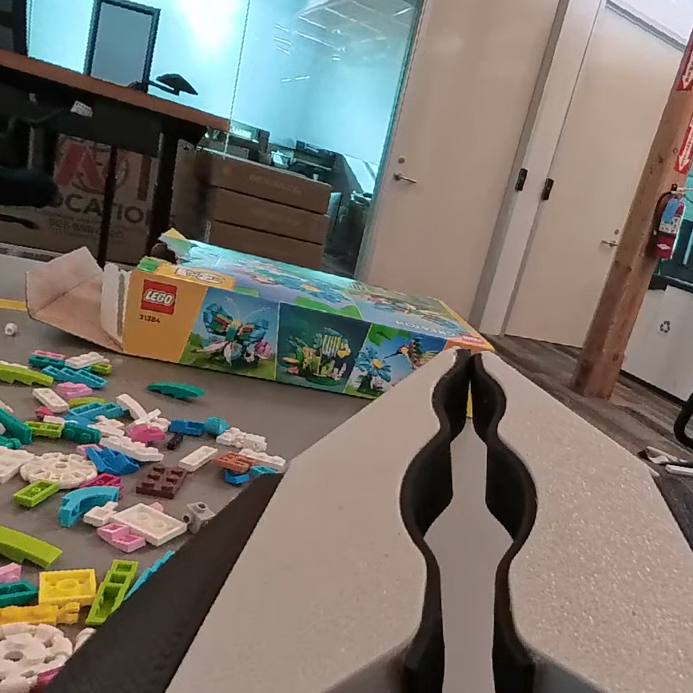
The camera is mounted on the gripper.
(1) Hey, which is nearer the camera, the spot at pixel (356, 269) or the spot at pixel (637, 555)?
Solution: spot at pixel (637, 555)
(2) What's the depth of the spot at pixel (167, 37) in this frame (meters)?
Solution: 3.76
(3) Is the spot at pixel (237, 628) nearer to the point the photo was taken from than the spot at pixel (255, 29)? Yes or no?
Solution: Yes.
(4) How distant is the spot at pixel (167, 37) from the spot at pixel (257, 7) (meters)?
Solution: 0.50
(5) Which sits in front relative to the camera, the spot at pixel (257, 7) or the spot at pixel (504, 321)?
Solution: spot at pixel (257, 7)
(6) Please give distance of the spot at pixel (237, 628) from the spot at pixel (255, 29). I need it in meters.
Solution: 4.17
(7) Tell me how far it is between the spot at pixel (356, 269) and the spot at pixel (504, 321). I need it in meters.
Solution: 1.24
